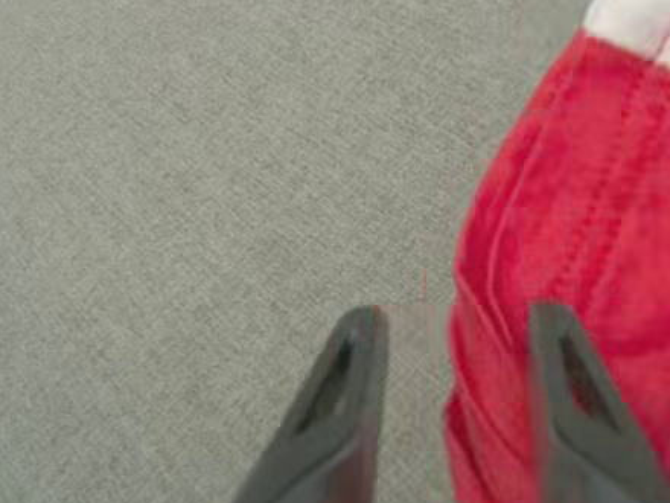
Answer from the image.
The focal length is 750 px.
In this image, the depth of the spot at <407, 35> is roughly 0.258 meters.
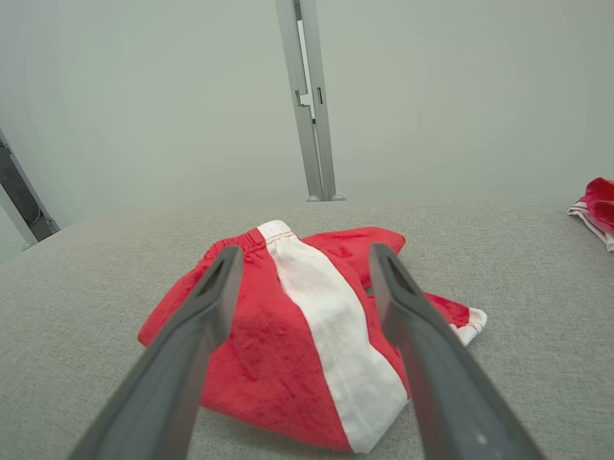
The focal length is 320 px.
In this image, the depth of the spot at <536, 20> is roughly 0.562 meters.
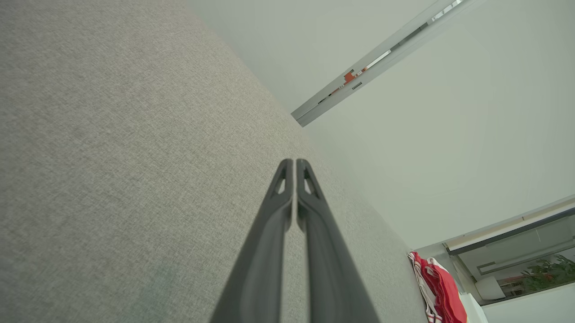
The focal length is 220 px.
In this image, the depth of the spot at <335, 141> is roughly 0.852 meters.
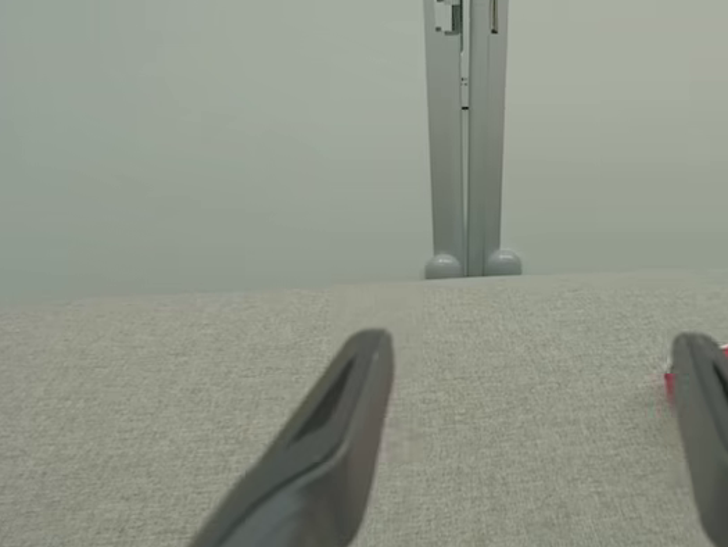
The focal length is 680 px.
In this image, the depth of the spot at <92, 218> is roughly 0.730 meters.
